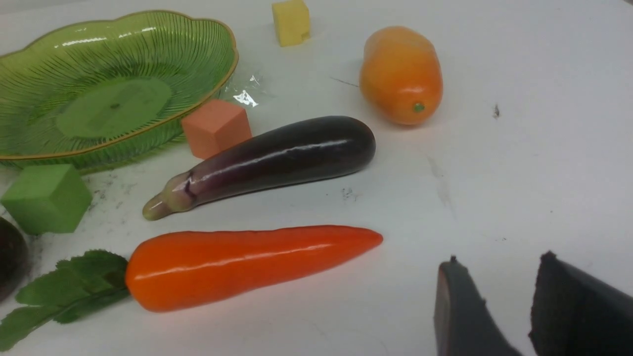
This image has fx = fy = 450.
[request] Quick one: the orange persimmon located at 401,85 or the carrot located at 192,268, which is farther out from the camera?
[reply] The orange persimmon, I'd say.
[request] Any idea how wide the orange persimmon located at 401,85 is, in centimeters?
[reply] It measures about 6.4 centimeters.
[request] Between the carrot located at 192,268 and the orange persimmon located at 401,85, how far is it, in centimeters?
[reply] Straight line: 19.6 centimeters.
